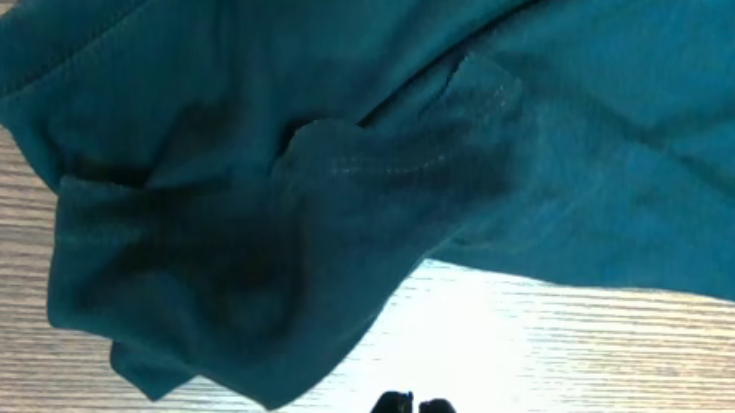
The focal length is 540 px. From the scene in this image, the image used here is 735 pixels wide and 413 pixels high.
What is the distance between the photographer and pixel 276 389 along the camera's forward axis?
0.611ft

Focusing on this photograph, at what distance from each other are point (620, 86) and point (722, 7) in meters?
0.04

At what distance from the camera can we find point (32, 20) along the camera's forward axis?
150 millimetres

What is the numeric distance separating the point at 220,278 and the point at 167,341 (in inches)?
1.03

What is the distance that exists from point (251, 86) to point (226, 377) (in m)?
0.10

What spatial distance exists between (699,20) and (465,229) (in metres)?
0.10

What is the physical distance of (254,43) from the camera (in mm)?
157

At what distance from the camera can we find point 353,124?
166 millimetres

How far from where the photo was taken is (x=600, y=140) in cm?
17.0

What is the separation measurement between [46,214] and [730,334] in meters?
0.25

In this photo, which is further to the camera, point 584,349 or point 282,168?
point 584,349

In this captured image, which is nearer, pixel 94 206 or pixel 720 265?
pixel 94 206

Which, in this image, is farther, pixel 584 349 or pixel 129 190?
pixel 584 349

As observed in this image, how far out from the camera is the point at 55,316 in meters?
0.18

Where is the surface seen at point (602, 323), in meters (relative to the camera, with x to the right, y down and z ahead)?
(0.090, 0.045, 0.196)

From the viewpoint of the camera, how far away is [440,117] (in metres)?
0.17

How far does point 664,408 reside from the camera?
0.21m

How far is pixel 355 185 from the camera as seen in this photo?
17.1cm

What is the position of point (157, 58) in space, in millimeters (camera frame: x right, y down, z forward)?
(-58, -41, 157)

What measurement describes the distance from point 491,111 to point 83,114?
0.12 metres

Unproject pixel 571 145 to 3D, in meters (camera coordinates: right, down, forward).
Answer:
(0.066, -0.020, 0.170)
